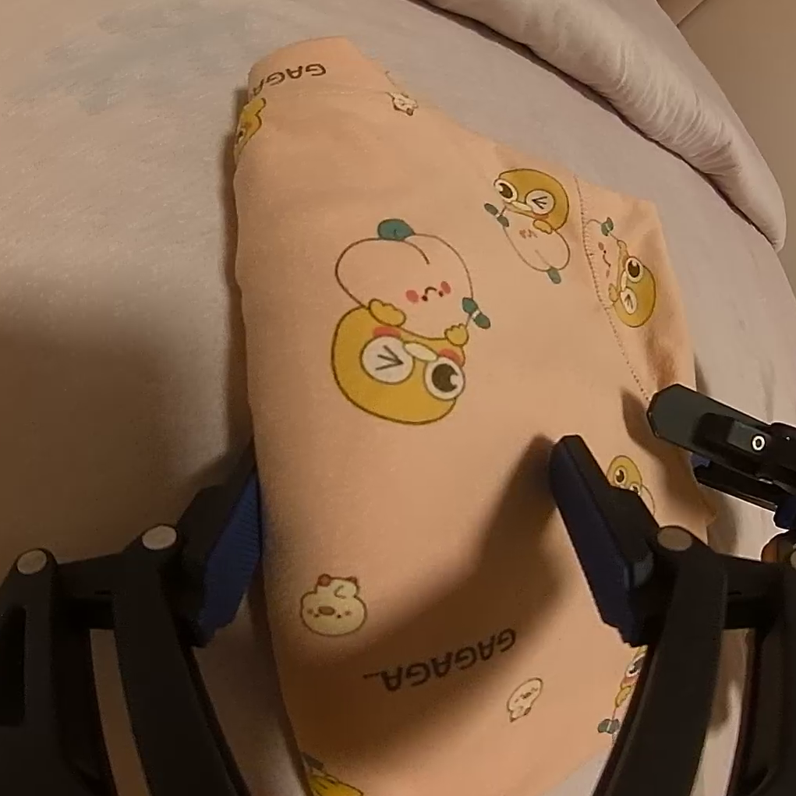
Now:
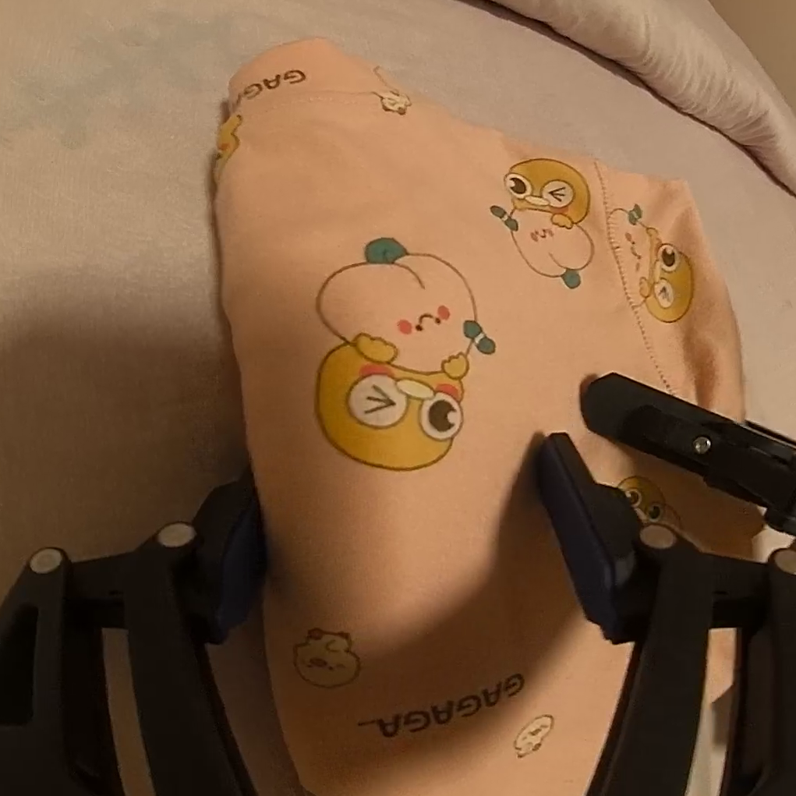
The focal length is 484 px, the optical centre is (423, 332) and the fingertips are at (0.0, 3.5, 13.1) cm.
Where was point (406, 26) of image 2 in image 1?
[407, 38]
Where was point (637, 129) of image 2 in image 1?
[610, 150]
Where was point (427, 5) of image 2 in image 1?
[424, 20]
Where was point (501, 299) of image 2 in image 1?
[494, 284]
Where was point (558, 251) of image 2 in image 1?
[542, 250]
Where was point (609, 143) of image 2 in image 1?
[586, 161]
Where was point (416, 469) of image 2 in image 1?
[422, 424]
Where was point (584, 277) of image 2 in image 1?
[563, 276]
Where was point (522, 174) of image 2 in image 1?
[510, 181]
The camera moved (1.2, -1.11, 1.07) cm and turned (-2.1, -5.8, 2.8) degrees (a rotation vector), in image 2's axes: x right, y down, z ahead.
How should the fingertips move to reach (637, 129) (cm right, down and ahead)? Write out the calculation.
In image 1: (610, 150)
Lens distortion: too large to triangulate
Depth by eye ≈ 26.2 cm
Right of the camera ≈ 13.4 cm
Down from the camera ≈ -12.7 cm
From the fingertips = (right, down, depth) − fingertips = (13.4, -12.7, 26.2) − (0.0, 3.5, 13.1) = (13.4, -16.2, 13.1) cm
If I closed now, would that point be between the fingertips? no
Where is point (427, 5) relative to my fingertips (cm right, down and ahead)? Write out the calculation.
In image 1: (424, 20)
Lens distortion: too large to triangulate
Depth by eye ≈ 21.1 cm
Right of the camera ≈ 0.2 cm
Down from the camera ≈ -17.1 cm
From the fingertips = (right, down, depth) − fingertips = (0.2, -17.1, 21.1) − (0.0, 3.5, 13.1) = (0.2, -20.6, 8.0) cm
If I closed now, would that point be between the fingertips? no
